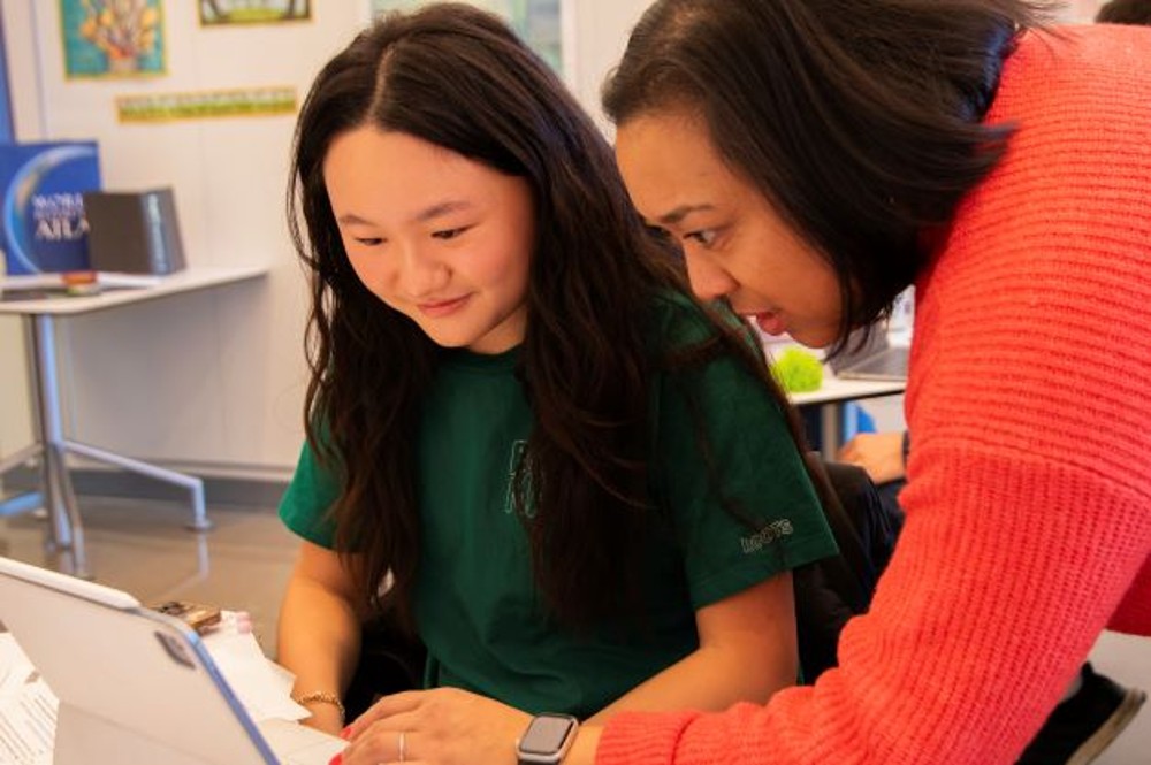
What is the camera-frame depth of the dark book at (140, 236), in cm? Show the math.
Opposite edges: (86, 232), (180, 232)
True span across the line of sight ~ 28.5 cm
Span in the image = 180 - 86 = 94 px
Focal length ~ 1330 px
Depth = focal length * true span / span in the image = 1330 * 28.5 / 94 = 403.2 cm
